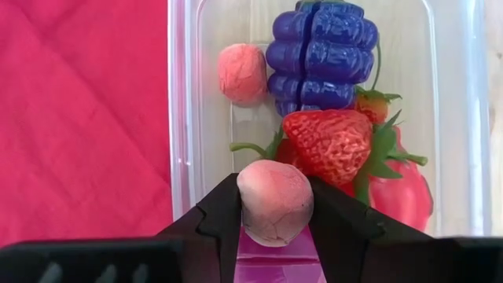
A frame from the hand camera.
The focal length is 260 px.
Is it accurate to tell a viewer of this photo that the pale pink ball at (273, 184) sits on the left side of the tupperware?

Yes.

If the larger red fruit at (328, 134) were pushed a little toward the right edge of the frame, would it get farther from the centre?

Yes.

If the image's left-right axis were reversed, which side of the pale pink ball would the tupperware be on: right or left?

Left.

